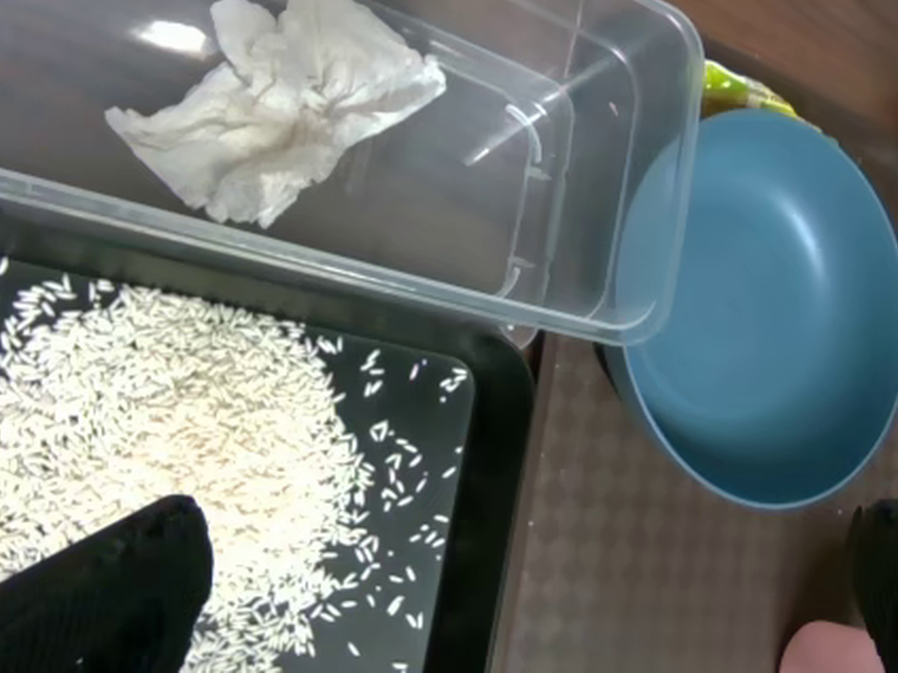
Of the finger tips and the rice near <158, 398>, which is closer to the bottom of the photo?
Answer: the finger tips
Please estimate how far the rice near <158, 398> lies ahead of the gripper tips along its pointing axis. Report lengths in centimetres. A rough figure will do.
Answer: 14 centimetres
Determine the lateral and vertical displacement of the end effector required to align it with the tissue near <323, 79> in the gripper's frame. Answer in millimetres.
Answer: left 81 millimetres / up 28 millimetres
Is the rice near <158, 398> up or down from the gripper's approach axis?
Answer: down
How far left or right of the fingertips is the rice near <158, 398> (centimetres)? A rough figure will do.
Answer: left 14 centimetres
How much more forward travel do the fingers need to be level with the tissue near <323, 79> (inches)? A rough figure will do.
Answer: 8 inches
